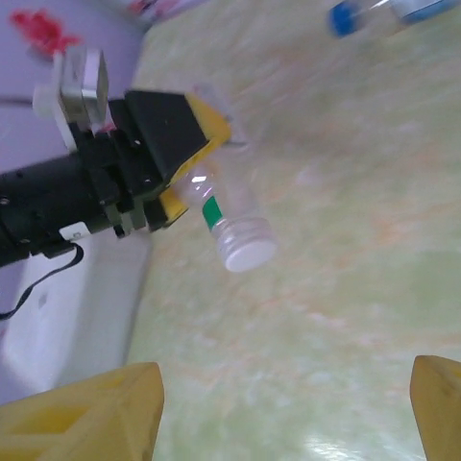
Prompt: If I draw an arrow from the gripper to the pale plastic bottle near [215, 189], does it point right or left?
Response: left

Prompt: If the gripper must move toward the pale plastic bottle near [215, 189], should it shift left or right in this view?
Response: left

